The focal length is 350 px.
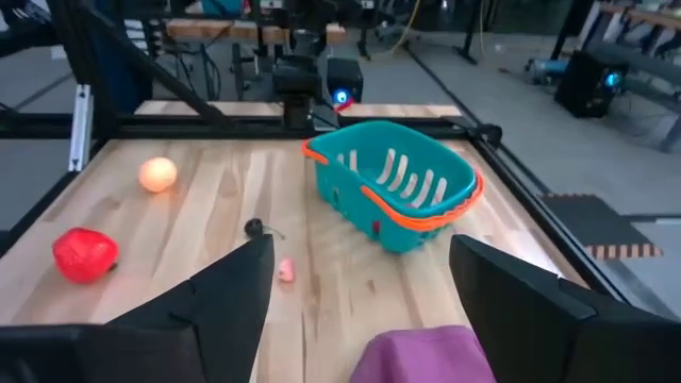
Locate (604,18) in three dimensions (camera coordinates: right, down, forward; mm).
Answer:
(2588, -1680, 3349)

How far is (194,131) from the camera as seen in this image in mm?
675

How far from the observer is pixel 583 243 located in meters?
1.778

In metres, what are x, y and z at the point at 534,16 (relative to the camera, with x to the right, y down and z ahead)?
(2.697, -2.414, 4.756)

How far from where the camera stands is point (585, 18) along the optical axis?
401.4 centimetres

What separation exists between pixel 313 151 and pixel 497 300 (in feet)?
1.355

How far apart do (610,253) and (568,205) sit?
39.1 cm

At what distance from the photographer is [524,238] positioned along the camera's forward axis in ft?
1.653

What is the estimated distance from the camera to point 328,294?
404mm

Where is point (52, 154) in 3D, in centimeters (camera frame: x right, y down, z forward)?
(-51.1, -6.3, 60.7)

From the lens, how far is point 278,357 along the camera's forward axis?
1.111ft

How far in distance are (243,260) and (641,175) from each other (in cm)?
320.6

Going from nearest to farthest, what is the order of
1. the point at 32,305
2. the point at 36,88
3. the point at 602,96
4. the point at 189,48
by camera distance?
the point at 32,305
the point at 189,48
the point at 36,88
the point at 602,96

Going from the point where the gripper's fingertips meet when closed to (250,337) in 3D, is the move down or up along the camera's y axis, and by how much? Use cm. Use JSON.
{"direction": "down", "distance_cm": 1.7}

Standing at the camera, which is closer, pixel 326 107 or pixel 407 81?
pixel 326 107

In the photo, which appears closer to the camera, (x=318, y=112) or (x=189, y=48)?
(x=318, y=112)

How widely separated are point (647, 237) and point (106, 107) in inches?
98.24

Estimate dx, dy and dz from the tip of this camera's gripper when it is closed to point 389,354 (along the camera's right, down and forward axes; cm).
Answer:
(3.5, 13.2, 20.5)

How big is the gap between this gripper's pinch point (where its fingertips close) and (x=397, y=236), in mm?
331

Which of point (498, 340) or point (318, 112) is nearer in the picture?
point (498, 340)

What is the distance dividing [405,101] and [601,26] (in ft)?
6.994

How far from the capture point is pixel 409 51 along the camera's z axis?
15.317 ft

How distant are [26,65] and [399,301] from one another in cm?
431.3

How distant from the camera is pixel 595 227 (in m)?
1.896

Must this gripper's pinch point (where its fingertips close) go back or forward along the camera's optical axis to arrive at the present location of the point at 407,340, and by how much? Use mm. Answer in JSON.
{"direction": "forward", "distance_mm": 219}

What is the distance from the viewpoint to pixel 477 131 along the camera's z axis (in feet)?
2.371

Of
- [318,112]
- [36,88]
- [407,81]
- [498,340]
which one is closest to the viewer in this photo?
[498,340]
